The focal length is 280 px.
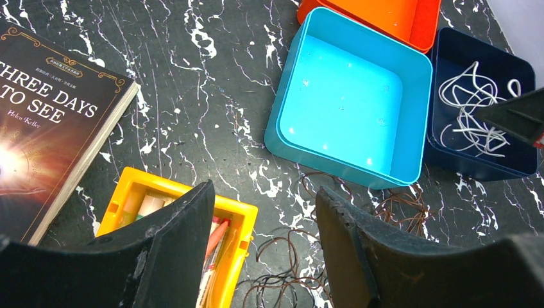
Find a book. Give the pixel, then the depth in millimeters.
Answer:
(45,128), 275 millimeters

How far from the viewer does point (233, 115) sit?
34.2cm

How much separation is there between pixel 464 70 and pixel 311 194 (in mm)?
350

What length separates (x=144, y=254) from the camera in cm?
6.7

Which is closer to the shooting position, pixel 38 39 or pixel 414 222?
pixel 38 39

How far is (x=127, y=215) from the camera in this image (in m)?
0.247

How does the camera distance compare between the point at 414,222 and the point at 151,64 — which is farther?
the point at 414,222

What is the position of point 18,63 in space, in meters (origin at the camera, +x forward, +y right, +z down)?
(0.282, -0.256, -0.096)

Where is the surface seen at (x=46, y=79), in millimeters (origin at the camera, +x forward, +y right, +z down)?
(286, -230, -81)

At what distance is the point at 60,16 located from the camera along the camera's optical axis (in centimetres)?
31.2

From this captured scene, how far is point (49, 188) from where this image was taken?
26.2 cm

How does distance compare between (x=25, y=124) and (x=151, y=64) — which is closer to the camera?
(x=25, y=124)

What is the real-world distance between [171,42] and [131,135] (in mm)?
126

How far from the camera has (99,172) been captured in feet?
0.956

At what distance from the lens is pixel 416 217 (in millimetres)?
382

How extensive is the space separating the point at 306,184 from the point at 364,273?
0.276m

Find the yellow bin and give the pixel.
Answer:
(240, 215)

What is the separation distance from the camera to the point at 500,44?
0.499 metres

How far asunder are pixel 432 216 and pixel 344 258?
366 mm
